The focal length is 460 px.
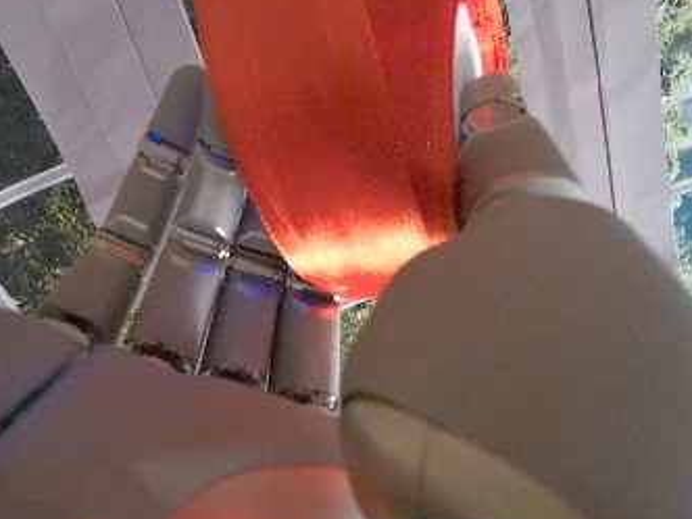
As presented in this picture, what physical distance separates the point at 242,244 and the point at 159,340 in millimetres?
30

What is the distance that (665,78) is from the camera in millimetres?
389

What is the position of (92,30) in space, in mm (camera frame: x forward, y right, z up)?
(362, -208, 173)

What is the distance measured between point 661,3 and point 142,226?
0.42 meters

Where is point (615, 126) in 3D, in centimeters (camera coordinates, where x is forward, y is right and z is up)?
(39.9, 21.5, 9.9)

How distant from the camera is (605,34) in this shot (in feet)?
1.23

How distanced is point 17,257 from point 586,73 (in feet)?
1.72

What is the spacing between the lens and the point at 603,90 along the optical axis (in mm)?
389

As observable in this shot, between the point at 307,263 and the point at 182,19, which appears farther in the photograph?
the point at 182,19

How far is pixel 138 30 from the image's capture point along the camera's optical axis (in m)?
0.36

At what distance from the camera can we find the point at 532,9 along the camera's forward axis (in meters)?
0.37

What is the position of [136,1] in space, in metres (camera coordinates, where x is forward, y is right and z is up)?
(0.357, -0.168, 0.190)

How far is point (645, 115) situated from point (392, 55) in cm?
38.7

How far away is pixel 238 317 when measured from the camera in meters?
0.11

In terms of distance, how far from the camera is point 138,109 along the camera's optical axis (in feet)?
1.26

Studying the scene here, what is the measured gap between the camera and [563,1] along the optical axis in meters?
0.36

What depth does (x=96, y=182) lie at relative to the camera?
403mm

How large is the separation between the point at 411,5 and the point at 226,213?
0.188ft

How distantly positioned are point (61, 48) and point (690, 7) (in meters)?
0.49
